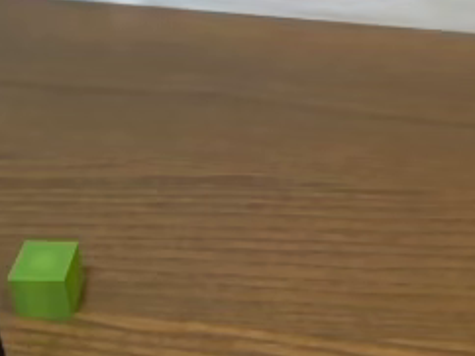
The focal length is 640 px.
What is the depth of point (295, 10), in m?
0.64
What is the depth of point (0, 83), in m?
0.50
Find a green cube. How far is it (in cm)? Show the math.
Pixel: (46, 276)
Edge pixels: (46, 240), (46, 317)
Apparent size = 317 - 240 = 77 px
Actual size ≈ 3.7 cm
Depth = focal length × actual size / apparent size = 640 × 3.7 / 77 = 30.8 cm
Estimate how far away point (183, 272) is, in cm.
34.2
